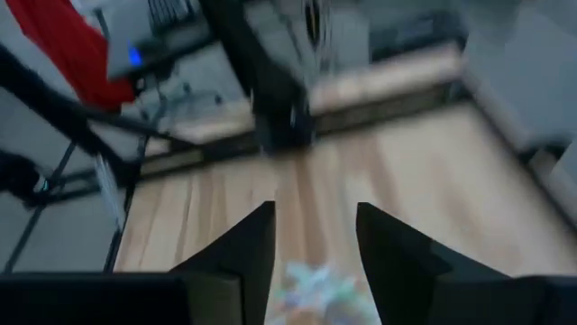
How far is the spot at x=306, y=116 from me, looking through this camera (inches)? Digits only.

22.9

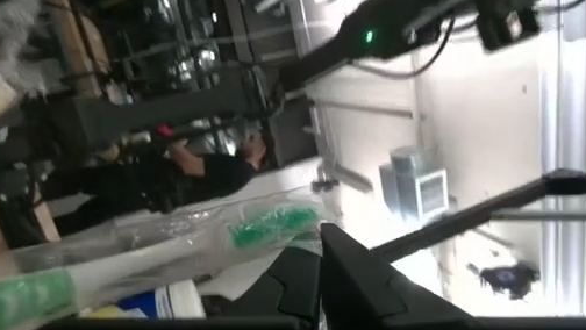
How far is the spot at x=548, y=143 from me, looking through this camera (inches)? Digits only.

69.0

